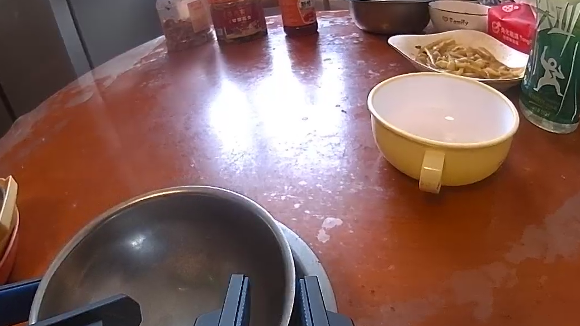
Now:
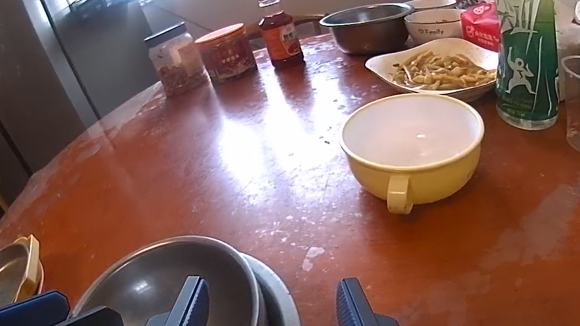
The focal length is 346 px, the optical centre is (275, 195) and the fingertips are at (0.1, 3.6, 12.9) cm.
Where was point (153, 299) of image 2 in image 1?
[148, 258]
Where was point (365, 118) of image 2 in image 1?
[394, 90]
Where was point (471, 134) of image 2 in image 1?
[506, 122]
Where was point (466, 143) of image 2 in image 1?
[501, 130]
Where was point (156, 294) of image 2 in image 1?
[152, 252]
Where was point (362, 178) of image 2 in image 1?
[389, 149]
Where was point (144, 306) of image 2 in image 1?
[136, 265]
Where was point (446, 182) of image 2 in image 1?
[478, 166]
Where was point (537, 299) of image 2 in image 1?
[559, 300]
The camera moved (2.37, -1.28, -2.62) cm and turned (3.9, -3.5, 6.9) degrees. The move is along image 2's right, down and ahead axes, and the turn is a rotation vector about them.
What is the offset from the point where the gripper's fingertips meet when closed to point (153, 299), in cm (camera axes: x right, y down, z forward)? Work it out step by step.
Same point in image 1: (148, 258)
Lens distortion: too large to triangulate
Depth ≈ 19.2 cm
Right of the camera ≈ -7.4 cm
Down from the camera ≈ 6.3 cm
From the fingertips = (right, down, depth) - fingertips = (-7.4, 6.3, 19.2) - (0.1, 3.6, 12.9) = (-7.5, 2.7, 6.3) cm
Would closing now pinch that exact spot? no
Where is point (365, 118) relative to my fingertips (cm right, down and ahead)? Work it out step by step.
Same point in image 1: (394, 90)
Lens distortion: too large to triangulate
Depth ≈ 28.1 cm
Right of the camera ≈ 7.6 cm
Down from the camera ≈ -6.5 cm
From the fingertips = (right, down, depth) - fingertips = (7.6, -6.5, 28.1) - (0.1, 3.6, 12.9) = (7.5, -10.1, 15.2) cm
Would closing now pinch that exact spot? no
